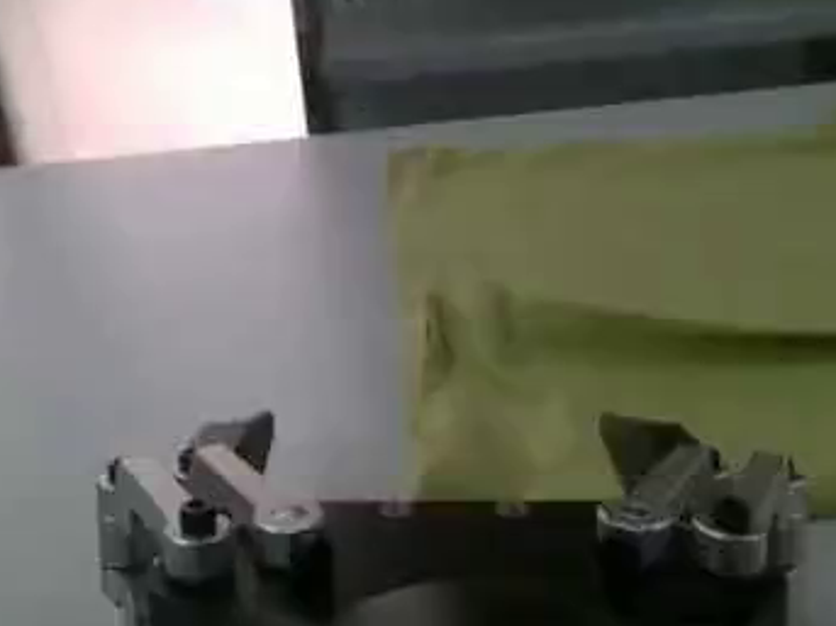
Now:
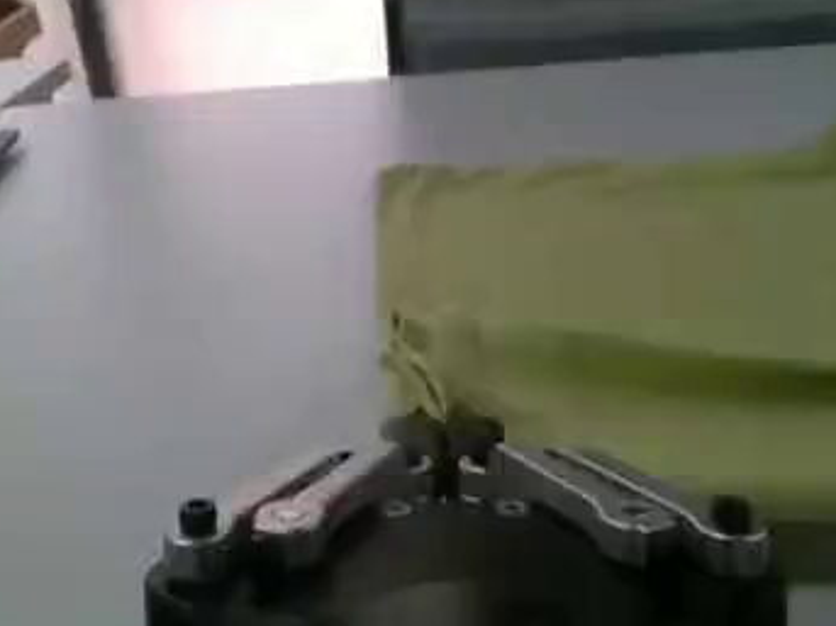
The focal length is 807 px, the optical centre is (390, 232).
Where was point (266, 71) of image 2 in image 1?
[180, 110]
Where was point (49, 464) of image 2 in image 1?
out of view
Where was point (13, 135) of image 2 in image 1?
out of view
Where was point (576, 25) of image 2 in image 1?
[516, 56]
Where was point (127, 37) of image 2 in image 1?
[23, 76]
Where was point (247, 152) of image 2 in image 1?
[73, 262]
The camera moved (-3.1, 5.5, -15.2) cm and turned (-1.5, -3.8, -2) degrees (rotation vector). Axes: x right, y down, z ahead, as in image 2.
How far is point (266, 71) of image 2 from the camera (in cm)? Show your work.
Match in image 1: (180, 110)
Lens distortion: small
Corrected for the turn = (180, 110) rotated by (1.5, 3.8, 2) degrees = (240, 84)
Shift in x = 240 − 266 = -26 px
Pixels from centre = 240 − 390 = -150 px
Depth = (focal length × move right − pixels from centre × move ahead) ÷ shift = (807 × (-3.1) − (-150) × (-15.2)) ÷ (-26) = (-2501.7 − 2280) ÷ (-26) = -4781.7 ÷ (-26) = 183.9 cm
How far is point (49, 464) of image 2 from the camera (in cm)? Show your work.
Match in image 1: out of view, so can't triangulate
Depth ≈ 28.0 cm
